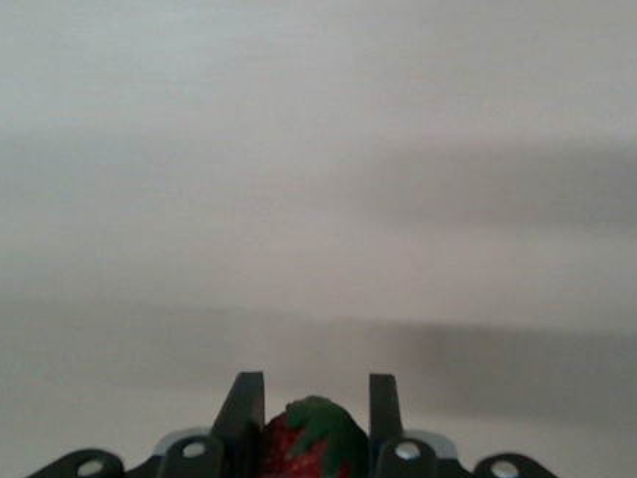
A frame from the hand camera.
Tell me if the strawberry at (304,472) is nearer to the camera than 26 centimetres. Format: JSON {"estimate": true}
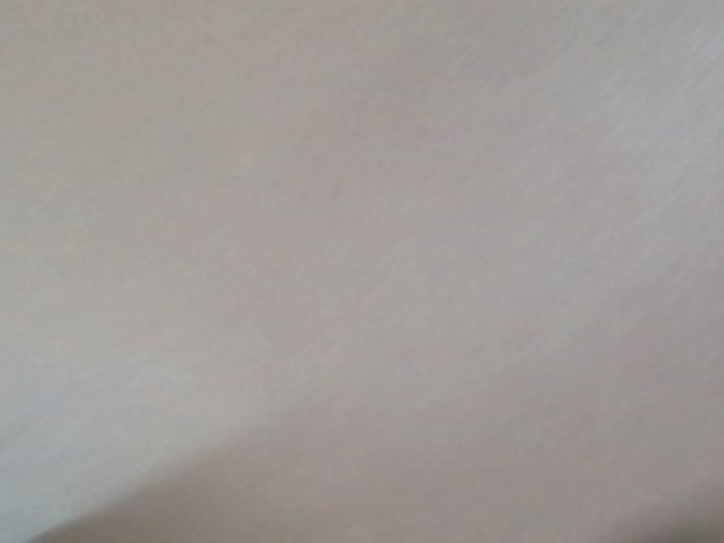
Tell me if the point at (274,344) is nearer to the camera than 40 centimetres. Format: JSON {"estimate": true}
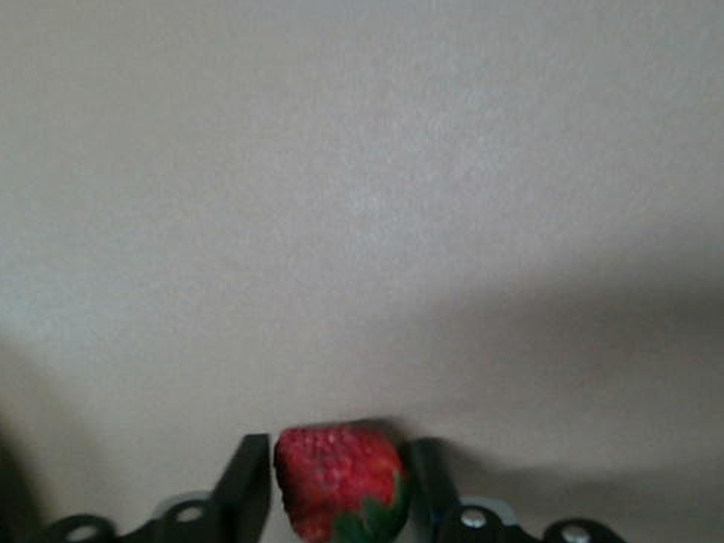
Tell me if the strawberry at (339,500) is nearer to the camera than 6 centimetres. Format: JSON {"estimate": false}
